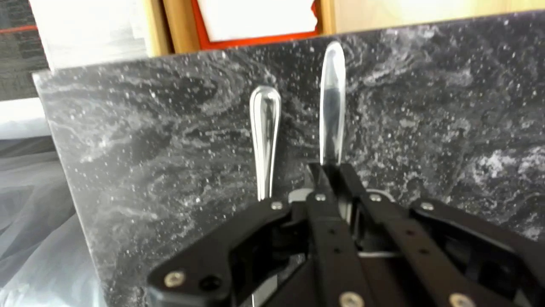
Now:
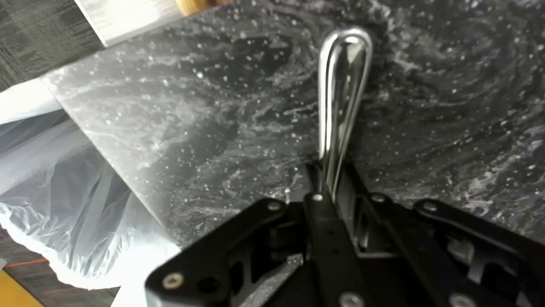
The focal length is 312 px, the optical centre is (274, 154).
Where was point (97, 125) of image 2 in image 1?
[62, 118]
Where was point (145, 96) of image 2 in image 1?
[109, 102]
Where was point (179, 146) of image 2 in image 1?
[121, 146]
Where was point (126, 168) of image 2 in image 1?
[71, 160]
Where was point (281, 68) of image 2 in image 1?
[208, 101]
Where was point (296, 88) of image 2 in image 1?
[216, 116]
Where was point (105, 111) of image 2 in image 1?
[73, 108]
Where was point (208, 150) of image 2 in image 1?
[143, 153]
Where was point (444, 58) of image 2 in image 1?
[307, 113]
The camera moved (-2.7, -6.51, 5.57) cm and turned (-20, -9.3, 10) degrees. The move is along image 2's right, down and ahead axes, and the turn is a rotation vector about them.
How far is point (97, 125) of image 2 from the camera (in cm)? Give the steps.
In image 1: (62, 118)
Lens distortion: small
Without the rotation = (62, 118) rotated by (20, 9.3, -10) degrees = (104, 43)
Shift in y = 43 - 125 = -82 px
Pixels from centre = 43 - 154 = -111 px
Depth = (focal length × move down - pixels from centre × move ahead) / shift = (312 × (-6.51) - (-111) × 5.57) / (-82) = (-2031.12 - (-618.27)) / (-82) = -1412.85 / (-82) = 17.2 cm
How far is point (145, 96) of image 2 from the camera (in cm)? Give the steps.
In image 1: (109, 102)
Lens distortion: small
Without the rotation = (109, 102) rotated by (20, 9.3, -10) degrees = (139, 15)
Shift in y = 15 - 96 = -81 px
Pixels from centre = 15 - 154 = -139 px
Depth = (focal length × move down - pixels from centre × move ahead) / shift = (312 × (-6.51) - (-139) × 5.57) / (-81) = (-2031.12 - (-774.23)) / (-81) = -1256.89 / (-81) = 15.5 cm
